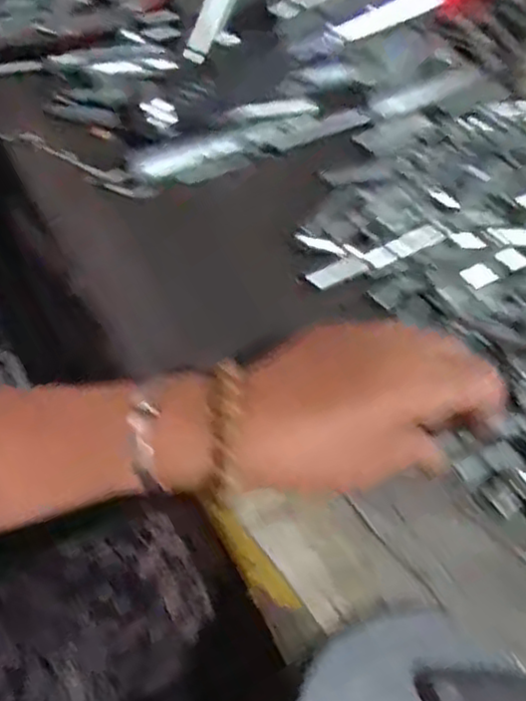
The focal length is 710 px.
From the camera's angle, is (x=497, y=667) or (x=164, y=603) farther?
(x=164, y=603)

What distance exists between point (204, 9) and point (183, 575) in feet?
1.253

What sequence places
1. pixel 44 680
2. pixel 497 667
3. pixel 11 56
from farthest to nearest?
pixel 11 56, pixel 44 680, pixel 497 667

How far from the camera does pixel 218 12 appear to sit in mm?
504

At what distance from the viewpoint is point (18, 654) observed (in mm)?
412

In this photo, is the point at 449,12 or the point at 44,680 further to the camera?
the point at 449,12

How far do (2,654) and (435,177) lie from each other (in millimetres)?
402

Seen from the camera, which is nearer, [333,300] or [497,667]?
[497,667]

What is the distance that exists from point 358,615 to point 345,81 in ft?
1.209

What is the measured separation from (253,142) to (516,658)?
344mm

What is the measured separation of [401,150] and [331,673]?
0.350 metres

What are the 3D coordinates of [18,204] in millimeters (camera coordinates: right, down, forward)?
(-348, -206, 972)

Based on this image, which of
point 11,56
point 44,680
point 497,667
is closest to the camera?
point 497,667

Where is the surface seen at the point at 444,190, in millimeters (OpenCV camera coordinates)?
(108, -97, 468)

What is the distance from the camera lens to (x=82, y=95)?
50.1cm

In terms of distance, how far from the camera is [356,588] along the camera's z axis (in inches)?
14.07

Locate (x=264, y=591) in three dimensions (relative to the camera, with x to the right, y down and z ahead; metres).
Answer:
(-0.001, 0.117, 0.343)

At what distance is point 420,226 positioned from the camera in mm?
458

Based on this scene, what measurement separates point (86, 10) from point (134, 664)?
43.7cm

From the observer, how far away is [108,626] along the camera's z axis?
420 mm

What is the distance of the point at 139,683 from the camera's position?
1.390 ft

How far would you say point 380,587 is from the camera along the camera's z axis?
358 millimetres

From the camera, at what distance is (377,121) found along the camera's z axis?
520 millimetres
